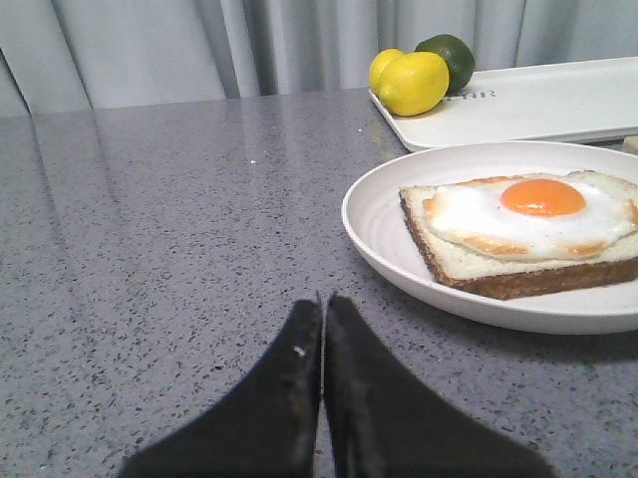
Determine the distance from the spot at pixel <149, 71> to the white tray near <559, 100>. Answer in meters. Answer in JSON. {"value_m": 0.511}
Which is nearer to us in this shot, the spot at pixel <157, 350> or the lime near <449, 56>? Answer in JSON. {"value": "spot at pixel <157, 350>"}
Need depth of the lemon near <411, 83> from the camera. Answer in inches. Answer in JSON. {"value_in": 19.4}
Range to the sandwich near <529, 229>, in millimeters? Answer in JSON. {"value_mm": 244}
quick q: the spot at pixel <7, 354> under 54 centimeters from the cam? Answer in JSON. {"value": true}
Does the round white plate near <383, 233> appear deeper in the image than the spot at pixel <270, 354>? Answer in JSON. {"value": true}
